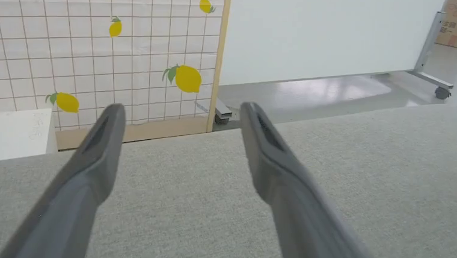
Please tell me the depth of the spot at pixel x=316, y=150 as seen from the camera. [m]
0.356
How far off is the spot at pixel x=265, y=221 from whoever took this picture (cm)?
24.7
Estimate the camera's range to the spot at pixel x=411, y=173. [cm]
34.3
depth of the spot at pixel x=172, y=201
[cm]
24.9
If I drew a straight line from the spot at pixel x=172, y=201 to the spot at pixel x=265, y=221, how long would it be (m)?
0.074
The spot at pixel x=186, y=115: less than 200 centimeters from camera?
Yes
